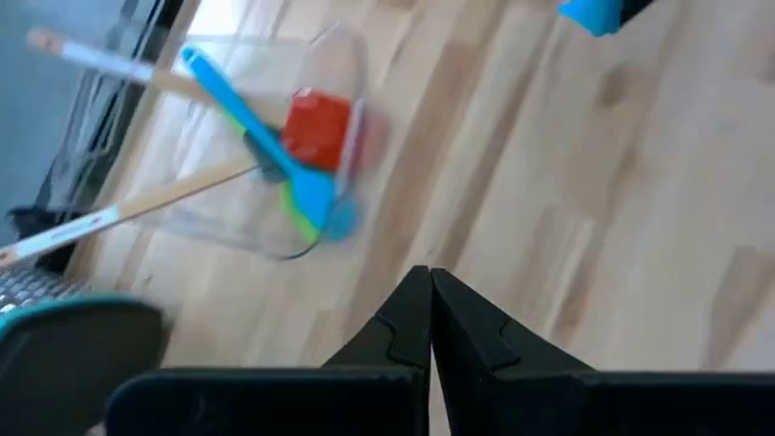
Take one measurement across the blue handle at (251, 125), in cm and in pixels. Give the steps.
True size ≈ 14.3 cm
Edges: (183, 48), (291, 171)
Size in pixels = sqrt((291 - 183)^2 + (171 - 48)^2) = 164 px
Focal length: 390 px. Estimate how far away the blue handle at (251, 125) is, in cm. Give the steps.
Distance from the camera = focal length * true size / size in pixels = 390 * 14.3 / 164 = 34.0 cm
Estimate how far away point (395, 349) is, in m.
0.063
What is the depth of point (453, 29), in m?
0.367
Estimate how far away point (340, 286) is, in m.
0.361
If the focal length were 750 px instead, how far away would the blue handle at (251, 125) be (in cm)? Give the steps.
Distance from the camera = focal length * true size / size in pixels = 750 * 14.3 / 164 = 65.4 cm
